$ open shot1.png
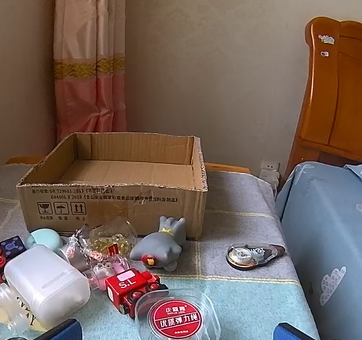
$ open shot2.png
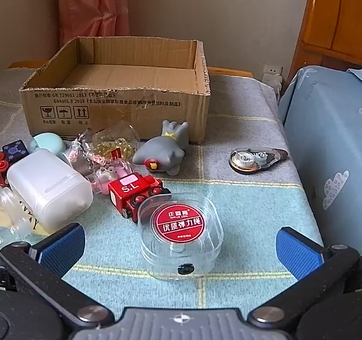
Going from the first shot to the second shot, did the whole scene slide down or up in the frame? up
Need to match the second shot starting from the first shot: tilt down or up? down
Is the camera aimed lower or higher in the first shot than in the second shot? higher
